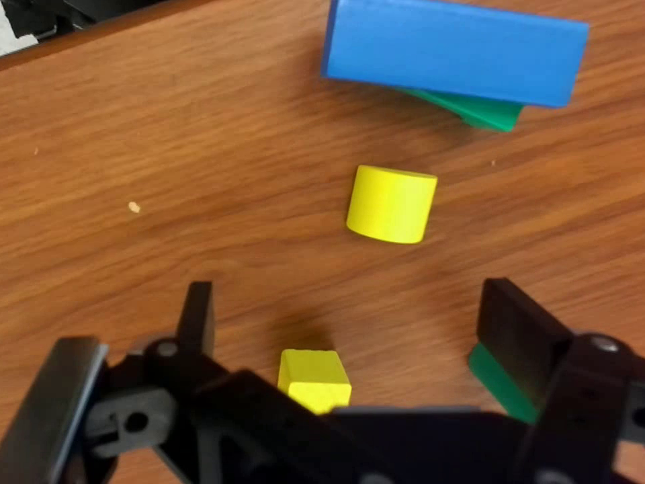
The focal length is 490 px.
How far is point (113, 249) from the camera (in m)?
0.228
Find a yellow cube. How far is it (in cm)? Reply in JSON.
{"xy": [312, 376], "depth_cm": 21.7}
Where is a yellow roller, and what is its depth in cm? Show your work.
Position in the image: (391, 206)
Endpoints: (351, 196), (430, 212)
Size in the image = sqrt((430 - 351)^2 + (212 - 196)^2) = 81 px
Actual size ≈ 3.4 cm
Depth = focal length * actual size / size in the image = 490 * 3.4 / 81 = 20.6 cm
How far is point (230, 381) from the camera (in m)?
0.094
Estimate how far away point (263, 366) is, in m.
0.249
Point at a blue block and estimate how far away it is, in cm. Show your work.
Position in the image: (453, 54)
Endpoints: (327, 32), (578, 65)
Size in the image = sqrt((578 - 327)^2 + (65 - 32)^2) = 253 px
Actual size ≈ 8.3 cm
Depth = focal length * actual size / size in the image = 490 * 8.3 / 253 = 16.1 cm
